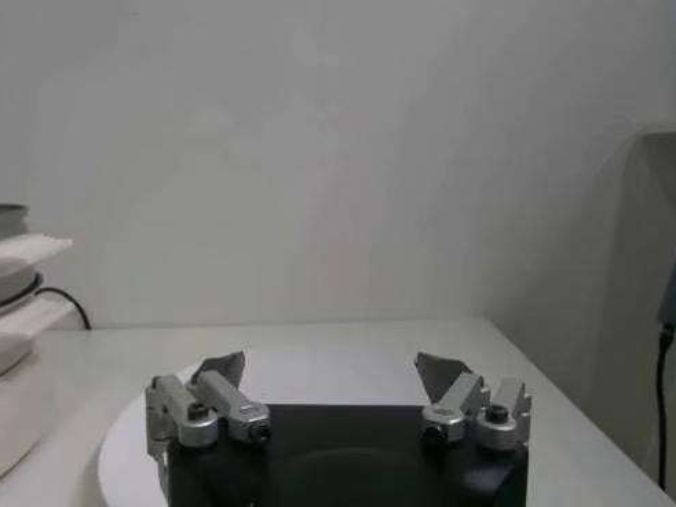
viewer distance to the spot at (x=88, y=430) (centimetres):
43
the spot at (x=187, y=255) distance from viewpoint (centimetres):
68
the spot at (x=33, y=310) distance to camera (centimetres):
37
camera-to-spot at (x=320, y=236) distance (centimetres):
68
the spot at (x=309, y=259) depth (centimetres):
69
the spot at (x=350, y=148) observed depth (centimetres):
65
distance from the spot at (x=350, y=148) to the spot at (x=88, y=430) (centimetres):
48
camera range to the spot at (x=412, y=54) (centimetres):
63
